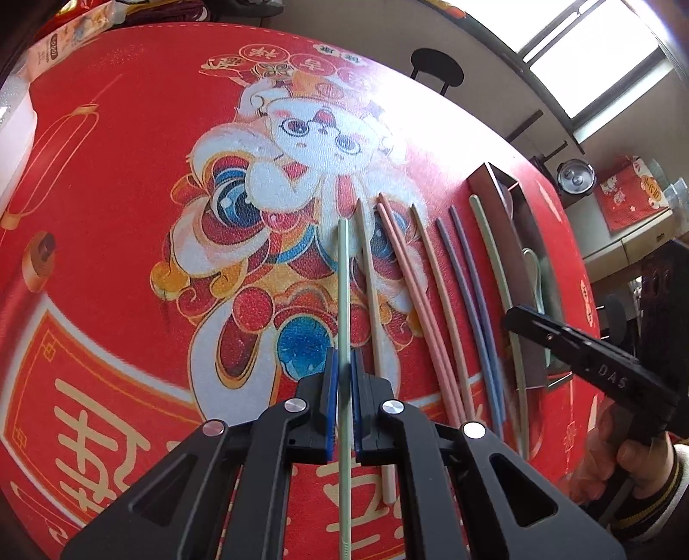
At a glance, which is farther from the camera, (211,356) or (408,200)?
(408,200)

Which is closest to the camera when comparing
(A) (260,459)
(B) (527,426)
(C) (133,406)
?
(A) (260,459)

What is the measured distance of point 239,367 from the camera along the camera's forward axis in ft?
0.440

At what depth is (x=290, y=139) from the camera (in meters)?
0.206

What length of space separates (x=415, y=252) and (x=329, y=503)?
0.199 m

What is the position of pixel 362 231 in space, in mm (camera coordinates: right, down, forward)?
(16, -42, 199)

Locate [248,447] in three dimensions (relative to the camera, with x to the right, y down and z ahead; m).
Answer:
(-0.027, 0.046, 0.063)

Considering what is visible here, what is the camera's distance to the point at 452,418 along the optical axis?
17.1 cm

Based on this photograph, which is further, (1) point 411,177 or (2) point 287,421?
(1) point 411,177

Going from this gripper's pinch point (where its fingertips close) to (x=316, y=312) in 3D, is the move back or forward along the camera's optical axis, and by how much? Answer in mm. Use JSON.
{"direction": "forward", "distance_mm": 33}

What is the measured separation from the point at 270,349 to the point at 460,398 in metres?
0.146

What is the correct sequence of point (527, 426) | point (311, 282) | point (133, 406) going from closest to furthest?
point (133, 406) < point (311, 282) < point (527, 426)

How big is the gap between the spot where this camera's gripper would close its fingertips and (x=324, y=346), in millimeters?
30

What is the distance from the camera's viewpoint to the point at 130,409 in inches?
3.87

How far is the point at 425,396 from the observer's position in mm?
174

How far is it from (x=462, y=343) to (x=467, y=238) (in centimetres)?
11.7

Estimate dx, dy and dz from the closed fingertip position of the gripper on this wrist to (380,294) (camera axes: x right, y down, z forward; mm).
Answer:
(27, -29, 56)

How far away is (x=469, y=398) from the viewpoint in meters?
0.183

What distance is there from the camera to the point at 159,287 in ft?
0.421

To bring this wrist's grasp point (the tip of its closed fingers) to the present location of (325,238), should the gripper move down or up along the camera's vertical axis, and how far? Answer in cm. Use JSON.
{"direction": "up", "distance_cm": 6.9}

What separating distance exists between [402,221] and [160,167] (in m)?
0.204

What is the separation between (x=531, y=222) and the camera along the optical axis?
290 mm

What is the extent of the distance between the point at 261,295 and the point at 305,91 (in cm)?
24.8

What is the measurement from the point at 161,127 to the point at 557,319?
0.465 m

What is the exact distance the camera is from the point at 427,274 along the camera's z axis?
21.4 cm

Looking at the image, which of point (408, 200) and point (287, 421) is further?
point (408, 200)

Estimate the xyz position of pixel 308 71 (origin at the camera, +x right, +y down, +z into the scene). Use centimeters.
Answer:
(-4.5, -28.8, 26.6)
